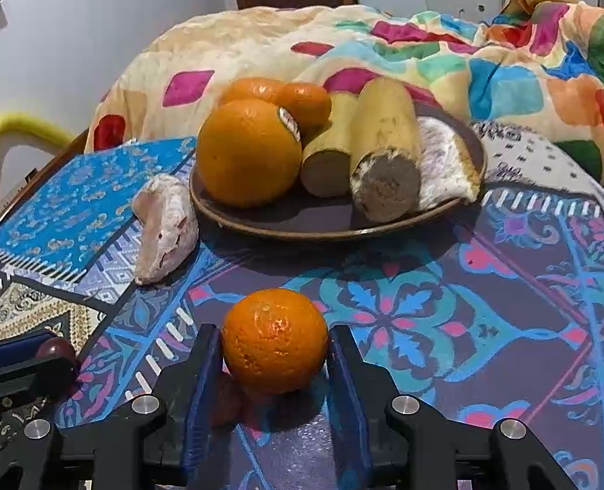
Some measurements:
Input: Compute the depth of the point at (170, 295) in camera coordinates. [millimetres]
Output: Estimated at 181 millimetres.
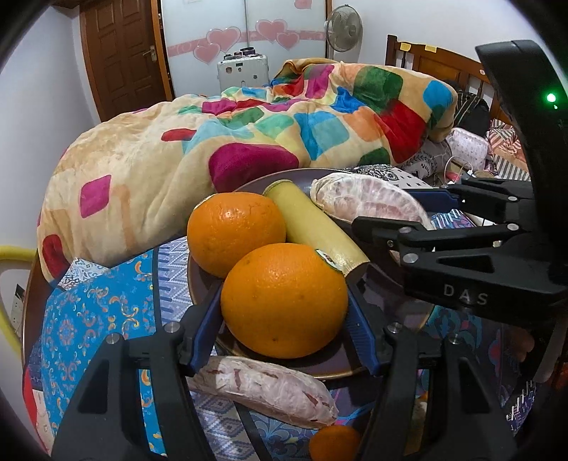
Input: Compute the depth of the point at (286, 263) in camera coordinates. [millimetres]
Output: Estimated at 93 millimetres.
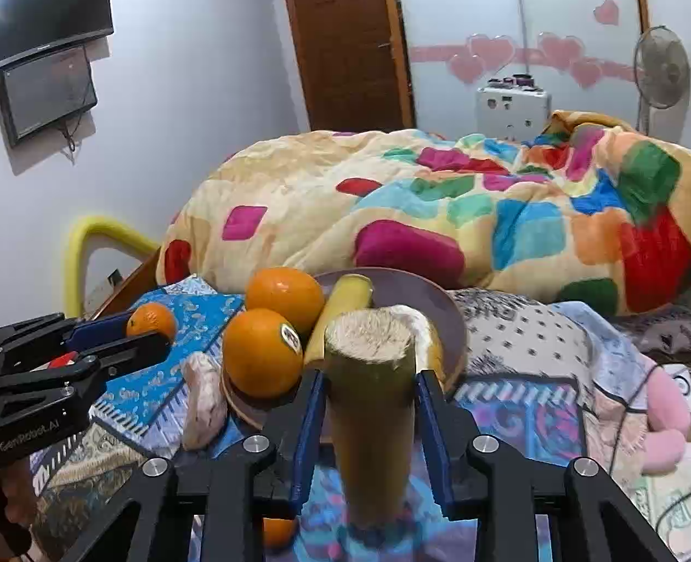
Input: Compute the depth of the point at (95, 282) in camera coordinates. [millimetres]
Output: Estimated at 1101 millimetres.
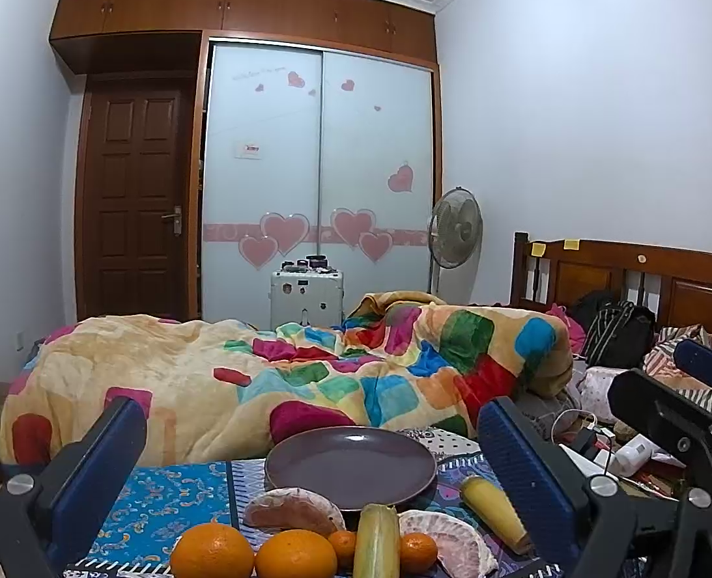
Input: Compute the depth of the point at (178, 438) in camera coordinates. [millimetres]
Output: Estimated at 581 millimetres.
